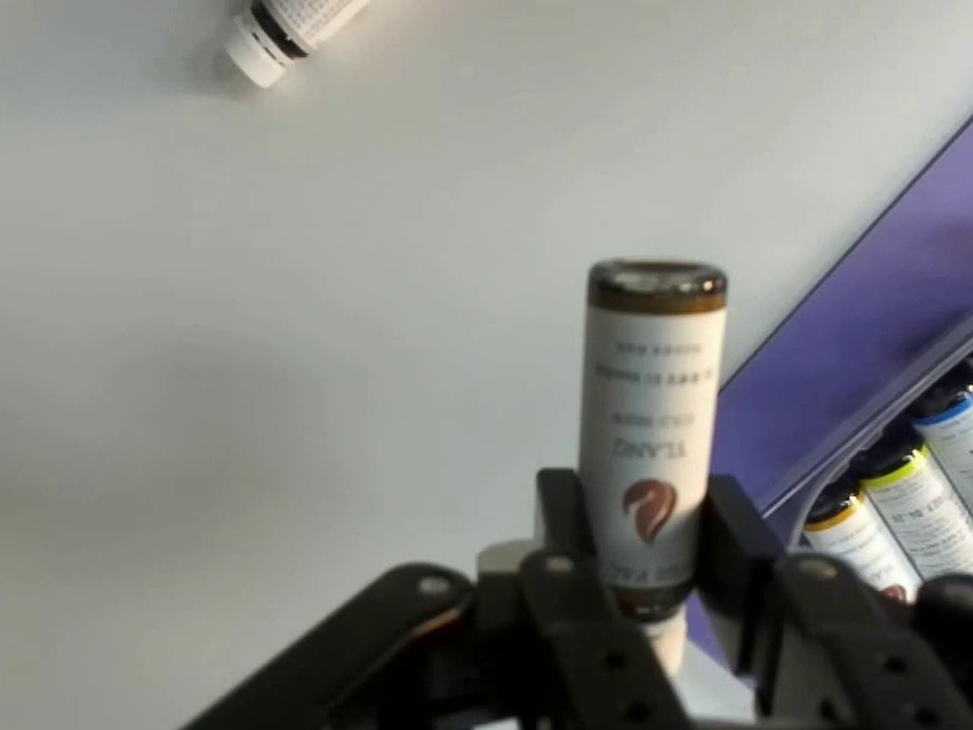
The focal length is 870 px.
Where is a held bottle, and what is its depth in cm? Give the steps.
Position in the image: (650, 404)
Edge pixels: (579, 455), (710, 465)
Size in the image = √((710 - 579)² + (465 - 455)²) = 131 px
True size ≈ 2.3 cm
Depth = focal length × true size / size in the image = 870 × 2.3 / 131 = 15.3 cm
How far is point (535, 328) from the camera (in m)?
0.31
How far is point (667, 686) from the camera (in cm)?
9.3
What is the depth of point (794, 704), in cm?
11.9
